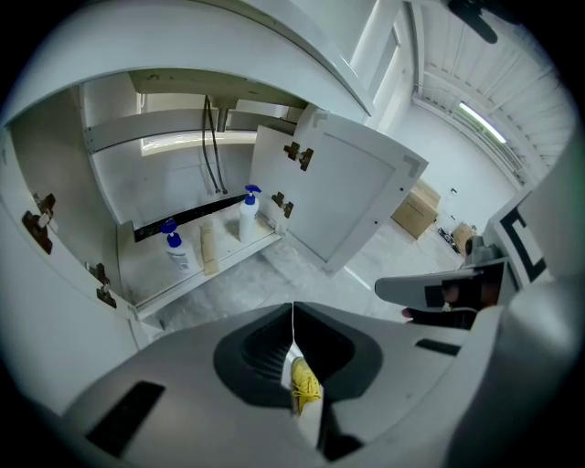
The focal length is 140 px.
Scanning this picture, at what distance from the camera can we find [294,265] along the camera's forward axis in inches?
28.75

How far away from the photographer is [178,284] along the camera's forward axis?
324 millimetres

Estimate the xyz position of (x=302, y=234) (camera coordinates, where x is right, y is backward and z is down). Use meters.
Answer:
(0.035, -0.490, 0.000)

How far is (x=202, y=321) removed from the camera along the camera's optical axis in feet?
1.412

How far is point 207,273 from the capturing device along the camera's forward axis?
0.366m

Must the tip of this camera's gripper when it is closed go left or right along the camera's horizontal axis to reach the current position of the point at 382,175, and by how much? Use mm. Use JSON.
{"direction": "right", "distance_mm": 191}

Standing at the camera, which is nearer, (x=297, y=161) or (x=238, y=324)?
(x=238, y=324)

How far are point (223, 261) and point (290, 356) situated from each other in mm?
454

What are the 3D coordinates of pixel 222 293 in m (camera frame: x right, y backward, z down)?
(-0.297, -0.526, 0.254)

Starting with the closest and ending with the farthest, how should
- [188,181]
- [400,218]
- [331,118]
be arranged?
[331,118], [188,181], [400,218]

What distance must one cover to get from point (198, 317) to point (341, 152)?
0.730m

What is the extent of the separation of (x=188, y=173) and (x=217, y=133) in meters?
0.237

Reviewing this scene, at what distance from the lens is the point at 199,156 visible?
0.523m

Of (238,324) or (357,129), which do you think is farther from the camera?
(357,129)

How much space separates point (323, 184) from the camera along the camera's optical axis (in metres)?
0.362

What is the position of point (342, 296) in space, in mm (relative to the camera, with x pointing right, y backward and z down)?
(267, -680, 334)

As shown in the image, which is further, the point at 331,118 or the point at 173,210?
the point at 173,210

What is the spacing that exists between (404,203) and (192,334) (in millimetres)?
2191

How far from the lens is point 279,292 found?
610mm

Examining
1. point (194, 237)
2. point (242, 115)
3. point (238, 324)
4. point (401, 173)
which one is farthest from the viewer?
point (242, 115)

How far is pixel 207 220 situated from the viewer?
0.500 meters

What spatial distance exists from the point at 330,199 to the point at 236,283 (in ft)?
1.705

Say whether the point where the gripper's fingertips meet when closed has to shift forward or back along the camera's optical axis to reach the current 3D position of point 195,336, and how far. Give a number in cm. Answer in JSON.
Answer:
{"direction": "back", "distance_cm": 5.8}

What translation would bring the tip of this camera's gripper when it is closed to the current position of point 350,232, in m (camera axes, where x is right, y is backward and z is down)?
(0.154, -0.258, -0.058)

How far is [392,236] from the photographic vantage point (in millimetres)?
1351

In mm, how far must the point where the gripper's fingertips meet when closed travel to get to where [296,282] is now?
586

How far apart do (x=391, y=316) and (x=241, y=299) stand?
858 mm
